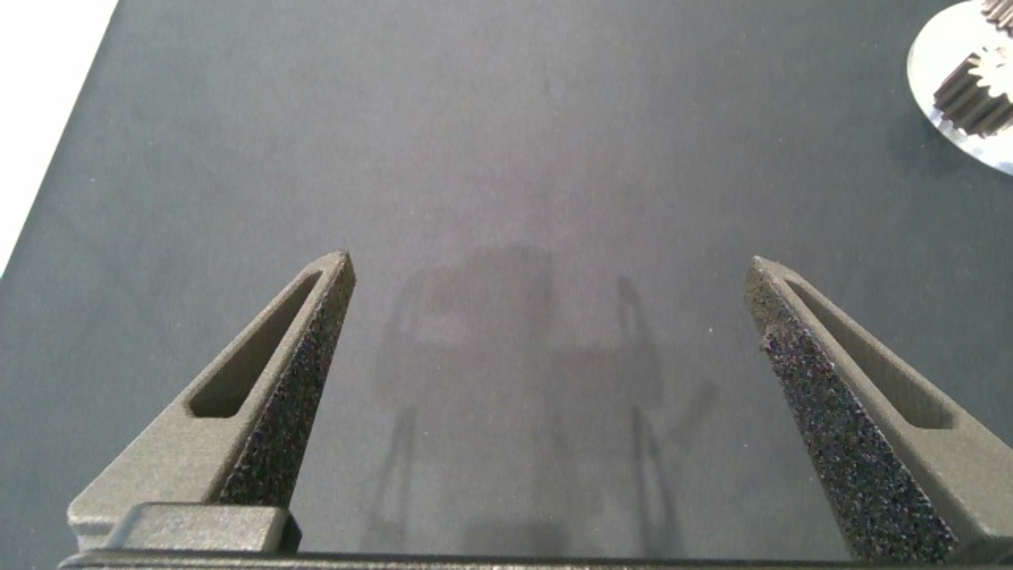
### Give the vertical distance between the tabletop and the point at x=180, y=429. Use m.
Its height is 0.164 metres.

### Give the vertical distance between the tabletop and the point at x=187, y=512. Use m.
Its height is 0.171 metres.

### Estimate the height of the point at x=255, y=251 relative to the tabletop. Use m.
It's 0.000 metres up.

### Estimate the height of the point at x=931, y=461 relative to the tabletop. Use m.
It's 0.164 metres up.

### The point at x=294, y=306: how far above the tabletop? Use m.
Its height is 0.144 metres.

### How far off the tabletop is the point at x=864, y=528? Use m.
Its height is 0.149 metres.

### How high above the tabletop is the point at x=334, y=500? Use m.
It's 0.000 metres up.

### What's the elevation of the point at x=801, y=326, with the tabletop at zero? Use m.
It's 0.143 metres up.

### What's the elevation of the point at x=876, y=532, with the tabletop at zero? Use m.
Its height is 0.151 metres.

